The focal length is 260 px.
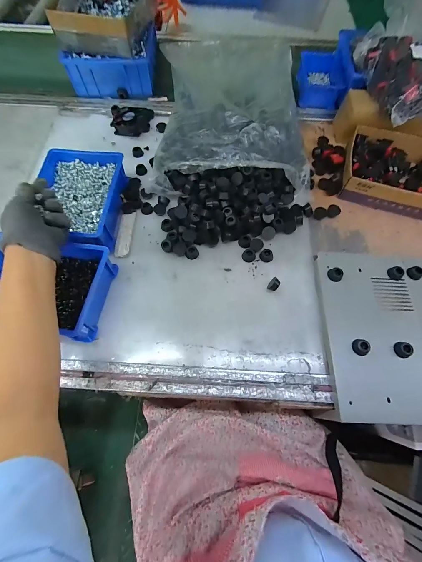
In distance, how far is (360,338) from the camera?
408 millimetres

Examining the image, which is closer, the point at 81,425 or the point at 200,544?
the point at 200,544

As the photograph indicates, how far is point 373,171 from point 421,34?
347mm

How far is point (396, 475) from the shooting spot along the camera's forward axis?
71.0 cm

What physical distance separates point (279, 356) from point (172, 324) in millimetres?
179

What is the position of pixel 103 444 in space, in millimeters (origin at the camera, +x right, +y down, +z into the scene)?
(-399, 608, 962)

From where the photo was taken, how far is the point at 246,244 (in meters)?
0.483

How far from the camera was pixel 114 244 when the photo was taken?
0.482m

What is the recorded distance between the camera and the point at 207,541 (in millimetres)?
343

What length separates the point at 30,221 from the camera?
0.347m

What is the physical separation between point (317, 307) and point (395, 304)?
0.130 metres

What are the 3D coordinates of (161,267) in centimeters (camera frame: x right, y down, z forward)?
(-9.0, -2.5, 47.4)

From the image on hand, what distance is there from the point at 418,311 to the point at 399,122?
0.366 metres

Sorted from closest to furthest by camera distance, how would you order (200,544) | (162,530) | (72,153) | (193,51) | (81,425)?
(200,544) → (162,530) → (72,153) → (193,51) → (81,425)

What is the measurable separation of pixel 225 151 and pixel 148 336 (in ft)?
1.182

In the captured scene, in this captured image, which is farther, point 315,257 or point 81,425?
point 81,425

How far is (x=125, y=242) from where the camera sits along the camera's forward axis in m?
0.486

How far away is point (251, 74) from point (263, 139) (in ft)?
0.758

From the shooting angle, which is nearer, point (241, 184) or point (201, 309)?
point (201, 309)

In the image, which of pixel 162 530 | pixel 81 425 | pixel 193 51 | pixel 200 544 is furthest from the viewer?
pixel 81 425

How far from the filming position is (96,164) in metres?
0.510

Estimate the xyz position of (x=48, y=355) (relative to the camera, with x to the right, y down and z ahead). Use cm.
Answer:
(-17.9, 8.2, 28.4)

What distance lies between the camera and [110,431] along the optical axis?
0.997 meters
